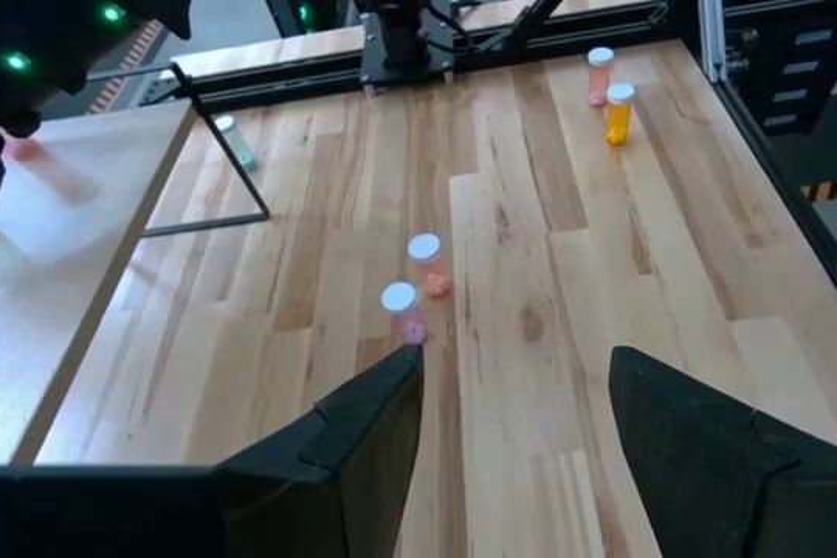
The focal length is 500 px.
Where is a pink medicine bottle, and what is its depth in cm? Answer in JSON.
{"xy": [599, 56], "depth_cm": 55.1}
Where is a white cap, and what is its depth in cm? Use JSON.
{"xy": [400, 299], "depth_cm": 38.1}
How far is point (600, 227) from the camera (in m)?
0.482
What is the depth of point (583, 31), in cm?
66.8
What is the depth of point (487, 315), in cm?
43.8
